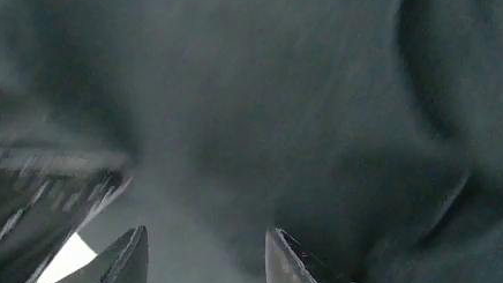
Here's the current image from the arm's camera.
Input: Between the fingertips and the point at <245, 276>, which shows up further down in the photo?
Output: the point at <245, 276>
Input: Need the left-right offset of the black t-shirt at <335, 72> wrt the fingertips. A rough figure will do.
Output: 4 centimetres to the right
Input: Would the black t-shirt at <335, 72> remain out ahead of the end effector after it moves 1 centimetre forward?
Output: yes
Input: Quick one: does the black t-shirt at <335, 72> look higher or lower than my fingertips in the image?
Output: higher
